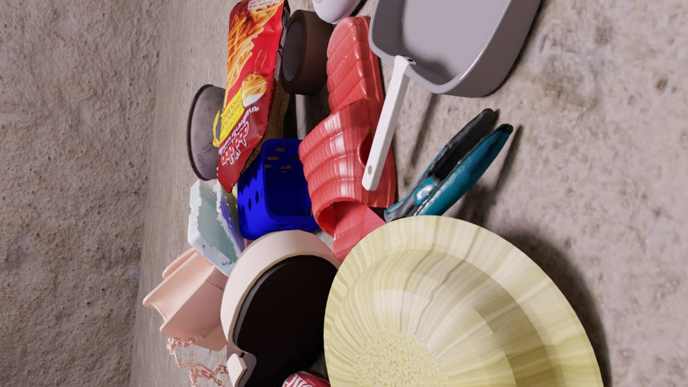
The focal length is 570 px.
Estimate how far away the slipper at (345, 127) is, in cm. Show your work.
Opposite edges: (332, 31), (364, 237)
Real span parallel to the image plane: about 18.8 cm
Span in pixels = sqrt((364 - 332)^2 + (237 - 31)^2) = 208 px
Depth = focal length * real span / span in pixels = 570 * 18.8 / 208 = 51.5 cm
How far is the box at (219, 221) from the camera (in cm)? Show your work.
Opposite edges: (218, 182), (213, 264)
Real span parallel to the image plane: about 10.2 cm
Span in pixels = sqrt((218 - 213)^2 + (264 - 182)^2) = 82 px
Depth = focal length * real span / span in pixels = 570 * 10.2 / 82 = 70.9 cm
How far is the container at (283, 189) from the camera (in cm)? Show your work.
Opposite edges: (278, 138), (278, 231)
Real span parallel to the image plane: about 9.9 cm
Span in pixels = 231 - 138 = 93 px
Depth = focal length * real span / span in pixels = 570 * 9.9 / 93 = 60.7 cm
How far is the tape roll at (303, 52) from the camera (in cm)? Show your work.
Opposite edges: (311, 11), (300, 94)
Real span parallel to the image plane: about 9.6 cm
Span in pixels = sqrt((311 - 300)^2 + (94 - 11)^2) = 84 px
Depth = focal length * real span / span in pixels = 570 * 9.6 / 84 = 65.1 cm
